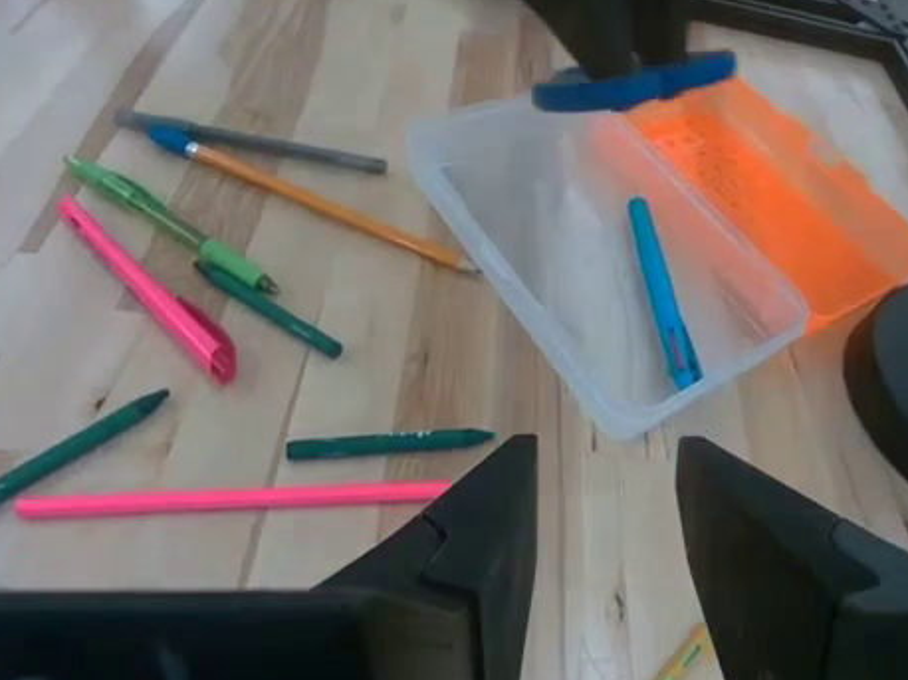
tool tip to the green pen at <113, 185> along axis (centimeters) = 23.8
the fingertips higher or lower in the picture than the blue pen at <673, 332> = lower
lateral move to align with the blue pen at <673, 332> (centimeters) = 5.3 to the right
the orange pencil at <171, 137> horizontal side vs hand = left
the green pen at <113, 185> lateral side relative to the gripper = left
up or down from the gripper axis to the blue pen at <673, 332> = down
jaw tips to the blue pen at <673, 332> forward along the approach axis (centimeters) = 22.3
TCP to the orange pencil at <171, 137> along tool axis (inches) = 10.9
